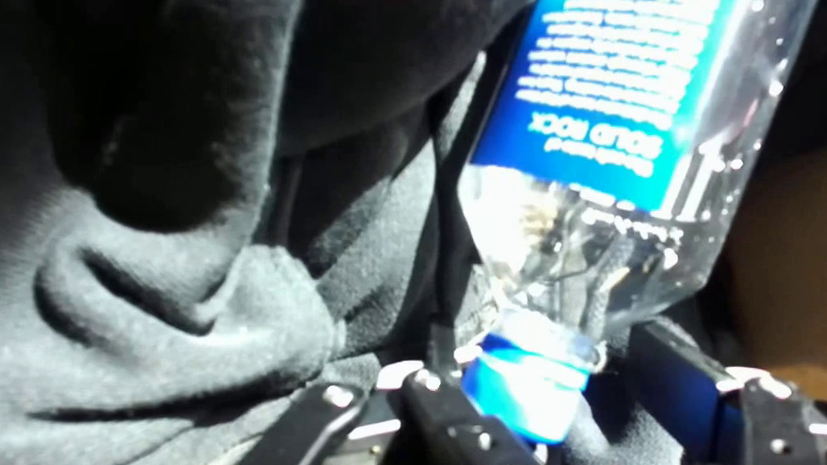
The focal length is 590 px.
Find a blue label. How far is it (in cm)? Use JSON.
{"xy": [593, 120], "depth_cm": 12.3}
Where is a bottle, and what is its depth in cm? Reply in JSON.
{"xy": [607, 170], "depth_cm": 12.2}
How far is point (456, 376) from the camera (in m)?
0.127
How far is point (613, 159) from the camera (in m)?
0.121
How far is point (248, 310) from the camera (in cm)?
13.8
